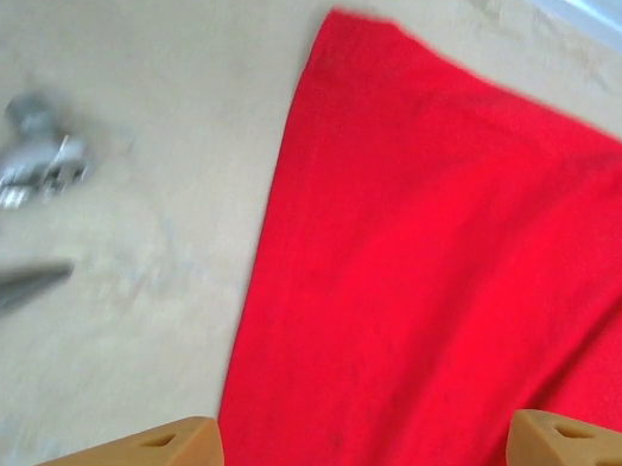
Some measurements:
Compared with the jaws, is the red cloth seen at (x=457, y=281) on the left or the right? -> right
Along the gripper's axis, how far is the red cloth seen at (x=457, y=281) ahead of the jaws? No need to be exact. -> 166 mm
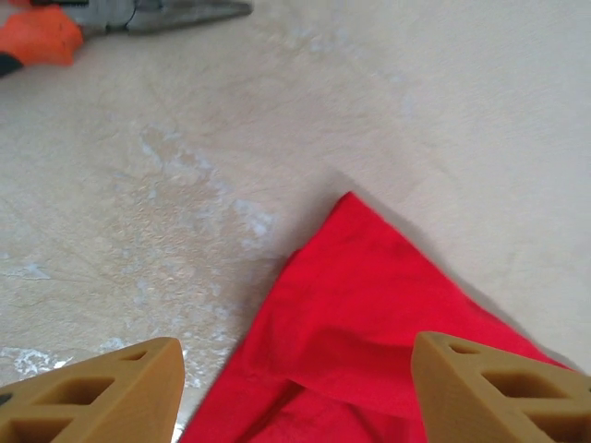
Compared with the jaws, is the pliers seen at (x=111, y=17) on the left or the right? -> left
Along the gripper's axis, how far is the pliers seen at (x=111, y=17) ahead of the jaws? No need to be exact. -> 92 mm
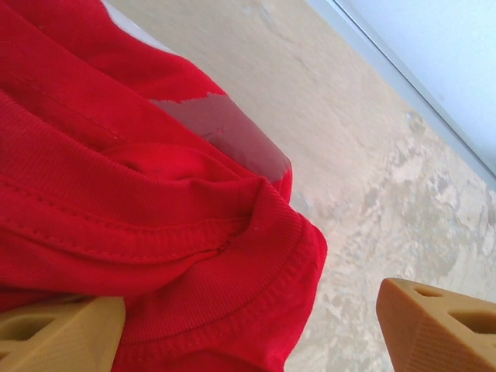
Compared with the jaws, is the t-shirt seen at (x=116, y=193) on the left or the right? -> left
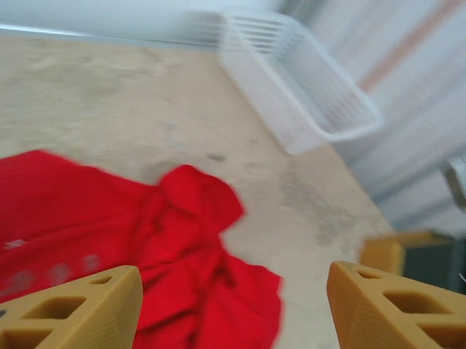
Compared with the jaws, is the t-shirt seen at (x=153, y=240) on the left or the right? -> left
